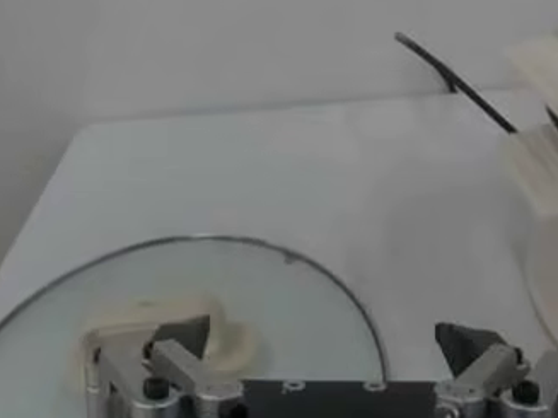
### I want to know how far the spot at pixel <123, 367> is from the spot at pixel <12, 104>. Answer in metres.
0.584 m

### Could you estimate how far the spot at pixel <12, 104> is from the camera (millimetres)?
660 mm

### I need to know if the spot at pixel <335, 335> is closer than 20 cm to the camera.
nope

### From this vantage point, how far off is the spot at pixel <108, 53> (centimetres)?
63.2 cm

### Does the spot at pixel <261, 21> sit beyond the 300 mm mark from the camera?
yep

